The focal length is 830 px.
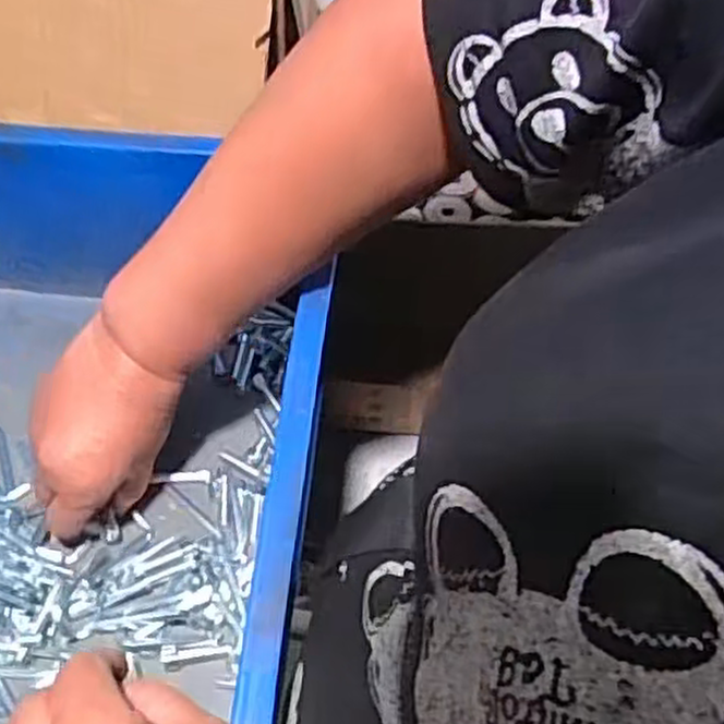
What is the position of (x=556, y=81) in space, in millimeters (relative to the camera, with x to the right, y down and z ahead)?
(62, -94, 304)

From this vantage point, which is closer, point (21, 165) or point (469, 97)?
point (469, 97)

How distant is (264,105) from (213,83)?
0.164m

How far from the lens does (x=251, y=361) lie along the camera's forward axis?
562mm

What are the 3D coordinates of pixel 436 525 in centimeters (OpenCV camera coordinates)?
(1.7, 4.2, 21.8)

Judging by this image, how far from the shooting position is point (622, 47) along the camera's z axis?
27.9 centimetres

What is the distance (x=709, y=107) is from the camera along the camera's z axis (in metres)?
0.263

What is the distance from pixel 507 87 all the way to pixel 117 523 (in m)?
0.320

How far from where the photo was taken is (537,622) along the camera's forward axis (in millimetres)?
185

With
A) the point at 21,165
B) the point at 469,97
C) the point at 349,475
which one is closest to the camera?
the point at 469,97

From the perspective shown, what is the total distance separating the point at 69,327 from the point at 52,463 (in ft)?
0.584

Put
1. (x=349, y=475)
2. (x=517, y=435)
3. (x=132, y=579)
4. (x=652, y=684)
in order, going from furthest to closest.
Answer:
1. (x=349, y=475)
2. (x=132, y=579)
3. (x=517, y=435)
4. (x=652, y=684)

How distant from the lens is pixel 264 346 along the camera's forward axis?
562 millimetres

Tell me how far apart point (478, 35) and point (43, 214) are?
34.6cm

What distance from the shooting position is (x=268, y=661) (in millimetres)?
321

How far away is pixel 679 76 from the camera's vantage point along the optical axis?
0.269m

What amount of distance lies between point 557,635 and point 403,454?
622mm

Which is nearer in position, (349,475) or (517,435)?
(517,435)

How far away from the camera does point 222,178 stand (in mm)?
390

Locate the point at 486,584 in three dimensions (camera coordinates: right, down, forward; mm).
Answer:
(27, 52, 196)

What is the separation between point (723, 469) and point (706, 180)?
7.4cm

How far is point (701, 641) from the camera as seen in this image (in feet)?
0.539

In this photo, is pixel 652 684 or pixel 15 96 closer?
pixel 652 684
